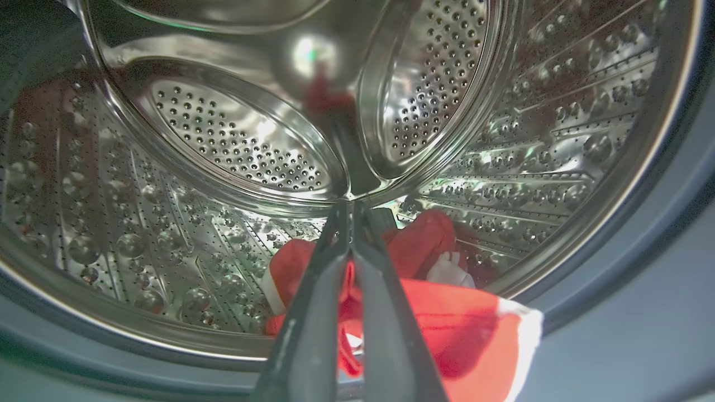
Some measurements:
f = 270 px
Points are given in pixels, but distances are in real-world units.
How long would a straight line from pixel (x=85, y=300) to pixel (x=59, y=296) be? 0.012m
What's the camera's distance to pixel (x=79, y=387)? 0.122m
Please report the distance between the lens and pixel (x=85, y=300). 0.138m
how about pixel (x=85, y=387), is it farther than 0.06m from the camera yes
